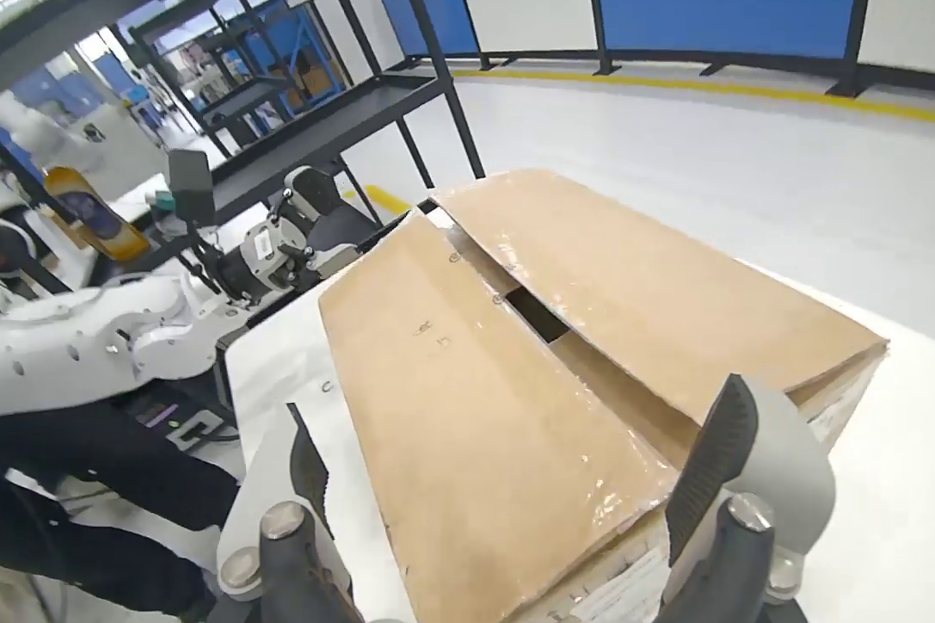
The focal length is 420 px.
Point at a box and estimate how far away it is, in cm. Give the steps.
Location: (534, 350)
Opposite edges: (391, 542), (707, 247)
Size in pixels = sqrt((707 - 391)**2 + (542 - 247)**2) = 432 px
Actual size ~ 23.3 cm
Distance = focal length * actual size / size in pixels = 420 * 23.3 / 432 = 22.7 cm
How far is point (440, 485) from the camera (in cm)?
20.3
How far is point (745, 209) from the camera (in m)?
1.43
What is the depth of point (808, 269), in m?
1.19
